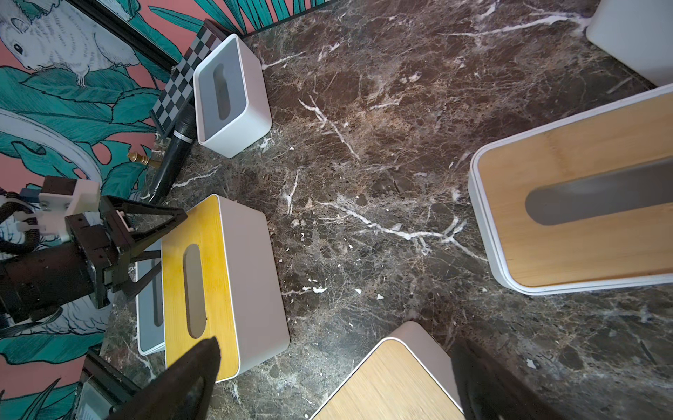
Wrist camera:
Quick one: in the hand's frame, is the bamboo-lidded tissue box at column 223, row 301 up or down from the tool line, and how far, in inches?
Shift 4.6 inches down.
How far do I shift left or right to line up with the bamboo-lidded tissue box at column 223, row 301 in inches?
It comes to 5.1 inches left.
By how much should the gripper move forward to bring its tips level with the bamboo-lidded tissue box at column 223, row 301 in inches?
Looks like 5.5 inches.
